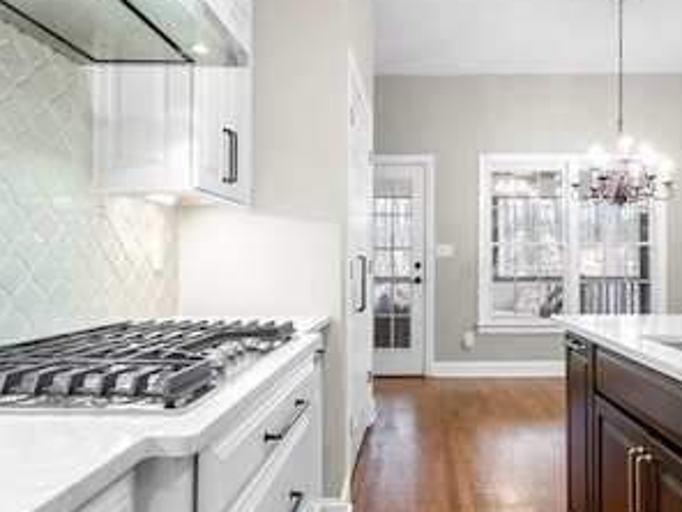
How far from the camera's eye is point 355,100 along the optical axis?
3632 millimetres

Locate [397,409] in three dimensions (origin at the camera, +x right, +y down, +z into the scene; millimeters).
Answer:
(421, 1150, 5320)

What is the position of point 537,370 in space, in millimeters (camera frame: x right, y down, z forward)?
(1865, 1082, 6743)

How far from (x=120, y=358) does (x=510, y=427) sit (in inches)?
150

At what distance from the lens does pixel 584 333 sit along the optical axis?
7.90 feet

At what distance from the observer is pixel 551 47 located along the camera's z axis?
19.8ft

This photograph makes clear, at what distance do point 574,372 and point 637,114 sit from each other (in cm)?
485

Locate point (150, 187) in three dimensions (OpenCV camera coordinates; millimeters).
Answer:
(-592, -211, 2191)

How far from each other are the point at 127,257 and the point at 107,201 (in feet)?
0.76

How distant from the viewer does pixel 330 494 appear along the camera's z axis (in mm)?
2952

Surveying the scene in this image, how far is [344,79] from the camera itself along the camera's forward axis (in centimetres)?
296

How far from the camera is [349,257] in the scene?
10.1 ft

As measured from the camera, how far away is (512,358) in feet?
22.1

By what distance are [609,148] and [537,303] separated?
5.24 feet

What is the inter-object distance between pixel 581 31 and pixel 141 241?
449cm

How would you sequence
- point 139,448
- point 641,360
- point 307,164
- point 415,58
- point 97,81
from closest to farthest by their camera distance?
point 139,448 → point 641,360 → point 97,81 → point 307,164 → point 415,58

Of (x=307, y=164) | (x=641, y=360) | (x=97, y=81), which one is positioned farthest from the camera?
(x=307, y=164)

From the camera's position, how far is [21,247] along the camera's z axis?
1.75 m

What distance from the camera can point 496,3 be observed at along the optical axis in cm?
519

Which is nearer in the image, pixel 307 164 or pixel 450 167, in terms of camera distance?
pixel 307 164

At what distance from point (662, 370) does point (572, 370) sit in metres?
1.01

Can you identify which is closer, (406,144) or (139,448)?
(139,448)

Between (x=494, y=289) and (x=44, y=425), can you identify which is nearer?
(x=44, y=425)
